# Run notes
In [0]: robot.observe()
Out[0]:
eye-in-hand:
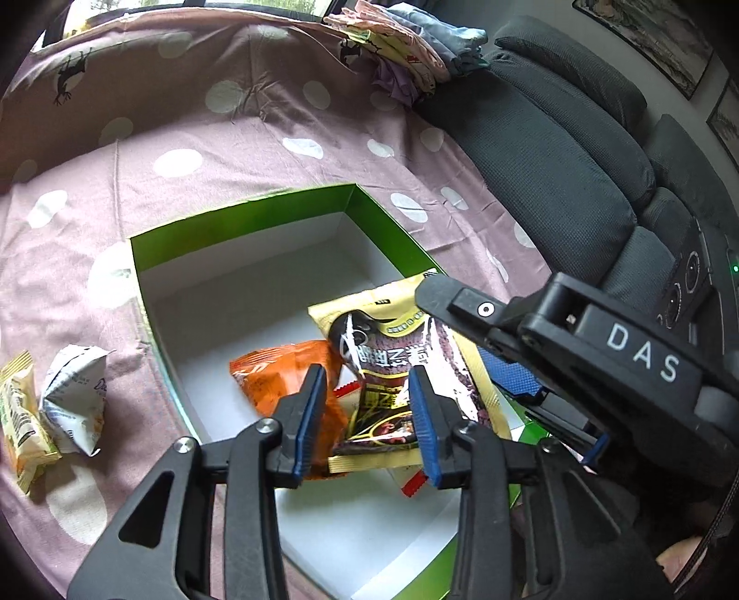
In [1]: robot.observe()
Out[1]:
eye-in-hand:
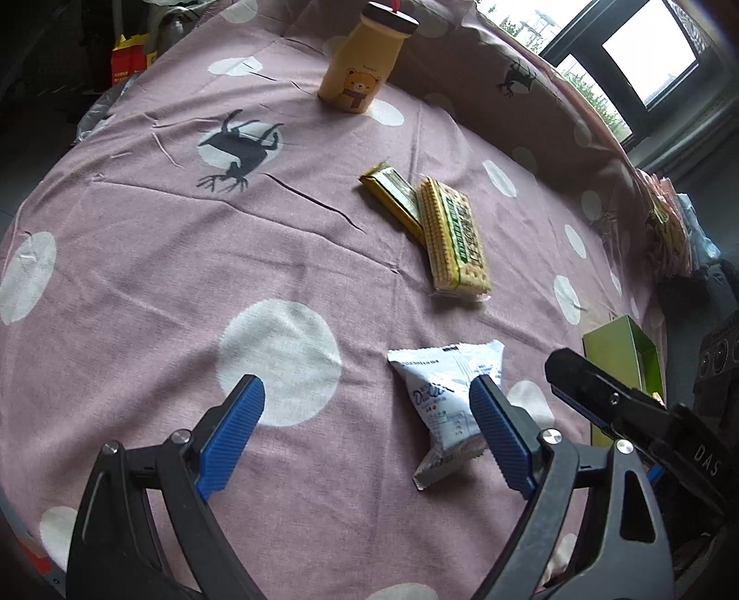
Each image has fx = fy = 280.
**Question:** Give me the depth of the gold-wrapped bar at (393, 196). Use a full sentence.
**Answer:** From where the picture was taken, the gold-wrapped bar at (393, 196) is about 0.216 metres away.

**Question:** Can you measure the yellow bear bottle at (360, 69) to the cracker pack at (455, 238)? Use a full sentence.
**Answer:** The actual distance between the yellow bear bottle at (360, 69) and the cracker pack at (455, 238) is close to 0.209 metres.

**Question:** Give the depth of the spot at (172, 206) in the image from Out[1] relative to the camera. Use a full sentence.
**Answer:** The spot at (172, 206) in the image from Out[1] appears at a camera distance of 0.142 metres.

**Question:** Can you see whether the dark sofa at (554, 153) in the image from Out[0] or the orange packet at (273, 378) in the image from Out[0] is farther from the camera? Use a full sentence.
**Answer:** Of the two, the dark sofa at (554, 153) in the image from Out[0] and the orange packet at (273, 378) in the image from Out[0], the farther is the dark sofa.

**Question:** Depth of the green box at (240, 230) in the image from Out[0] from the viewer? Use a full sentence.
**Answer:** The camera is separated from the green box at (240, 230) in the image from Out[0] by 0.196 metres.

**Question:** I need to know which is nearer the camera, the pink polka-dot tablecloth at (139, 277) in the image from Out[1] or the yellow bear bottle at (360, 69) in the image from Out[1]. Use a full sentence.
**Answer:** Between the pink polka-dot tablecloth at (139, 277) in the image from Out[1] and the yellow bear bottle at (360, 69) in the image from Out[1], the one that comes first in depth is the pink polka-dot tablecloth.

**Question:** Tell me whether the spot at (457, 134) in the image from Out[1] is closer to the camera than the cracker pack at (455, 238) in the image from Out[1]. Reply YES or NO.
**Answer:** NO

